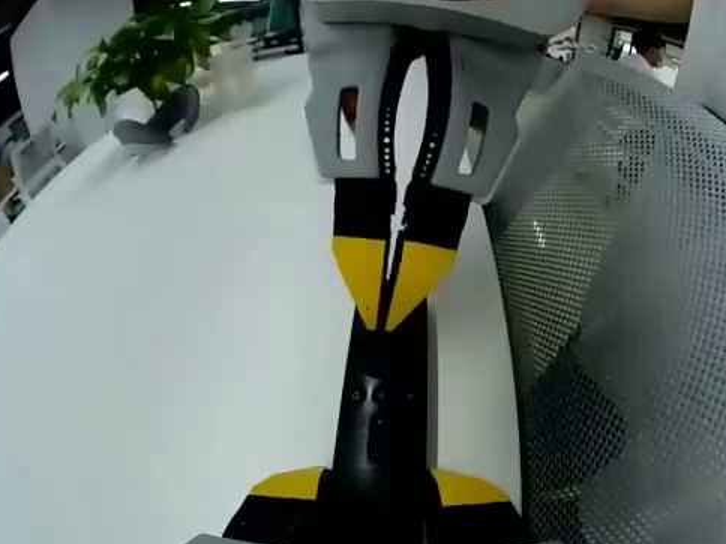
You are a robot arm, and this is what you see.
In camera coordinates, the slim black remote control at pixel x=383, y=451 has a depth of 0.108 m.
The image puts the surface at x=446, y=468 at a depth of 0.115 m.
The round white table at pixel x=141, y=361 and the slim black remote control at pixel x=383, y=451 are 0.161 m apart.
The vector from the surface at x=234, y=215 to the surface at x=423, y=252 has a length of 0.198 m.
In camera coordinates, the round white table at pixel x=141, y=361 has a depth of 0.162 m.
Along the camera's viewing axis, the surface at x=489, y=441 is 0.121 m out.
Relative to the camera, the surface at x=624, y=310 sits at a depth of 0.124 m.
